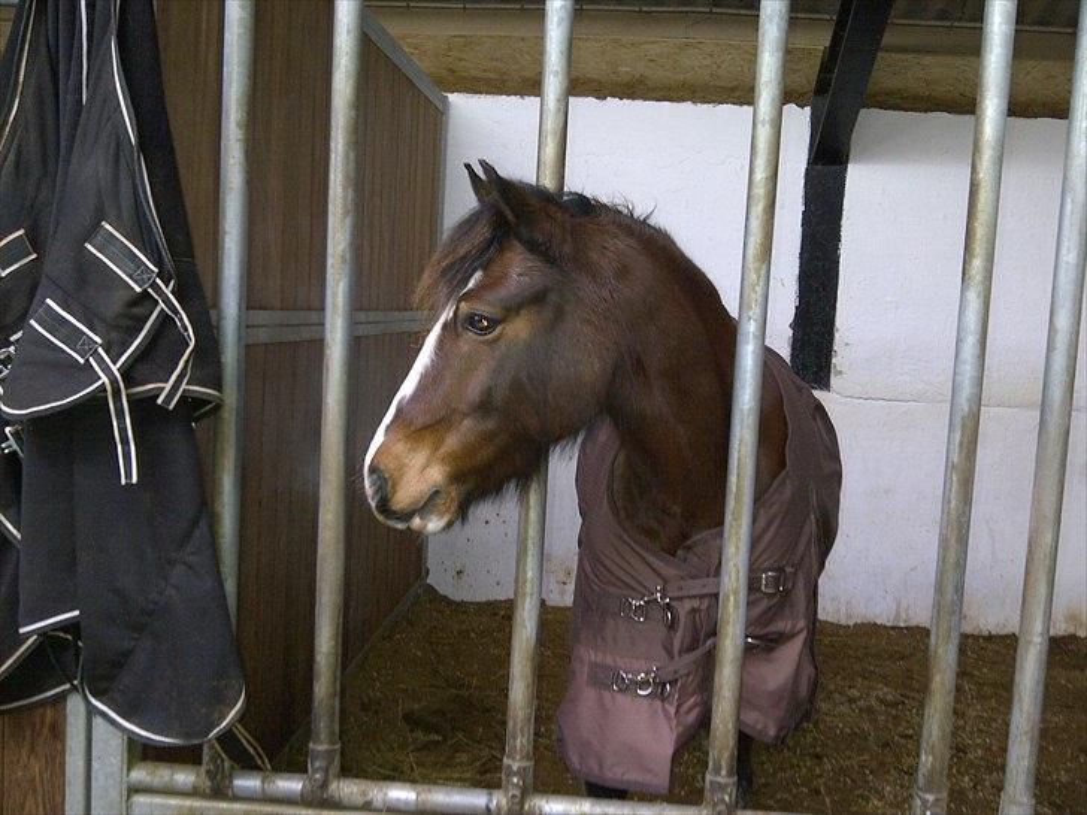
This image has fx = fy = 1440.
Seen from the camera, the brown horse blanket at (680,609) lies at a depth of 305.2 centimeters.
